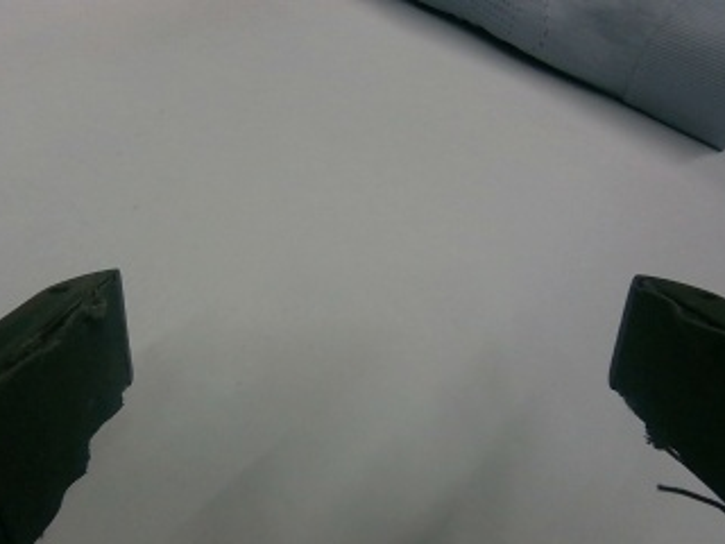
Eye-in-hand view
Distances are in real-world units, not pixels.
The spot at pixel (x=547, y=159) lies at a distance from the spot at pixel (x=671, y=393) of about 7 inches.
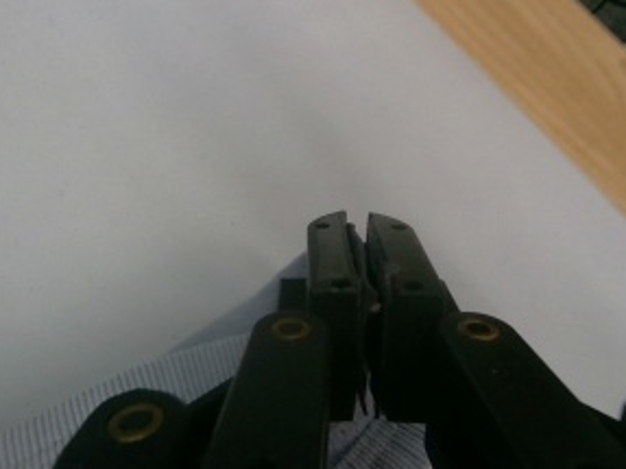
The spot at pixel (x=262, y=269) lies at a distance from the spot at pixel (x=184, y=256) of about 1 inch.
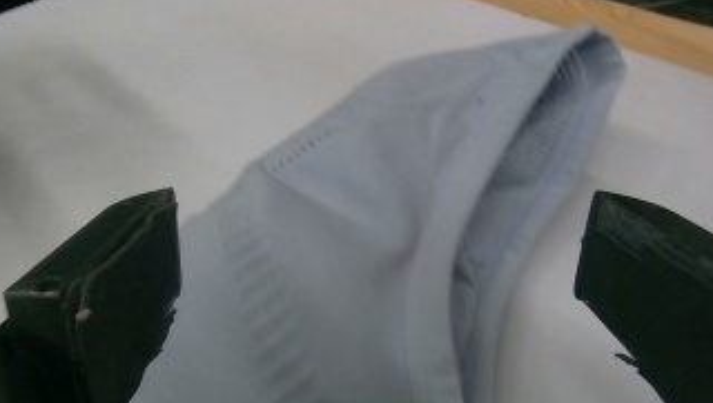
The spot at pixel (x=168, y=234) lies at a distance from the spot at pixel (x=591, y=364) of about 7 inches.
